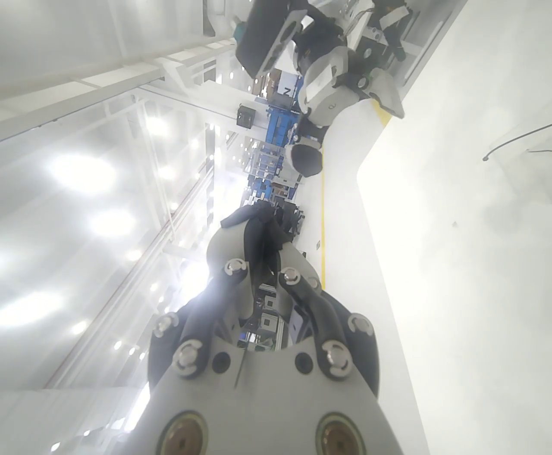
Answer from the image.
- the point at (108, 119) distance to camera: 6.92 meters.
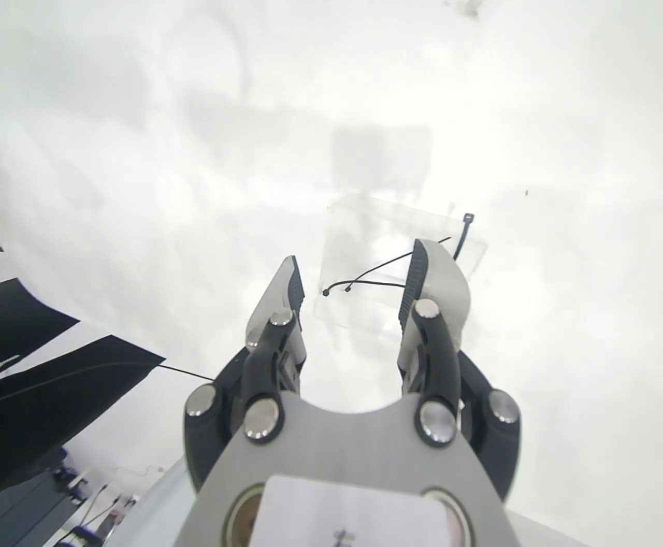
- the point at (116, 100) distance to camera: 0.19 meters.
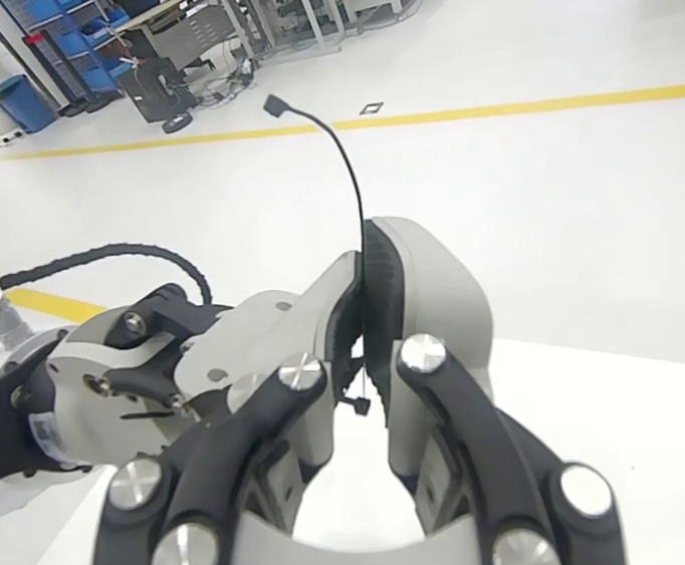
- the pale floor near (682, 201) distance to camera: 1.32 meters.
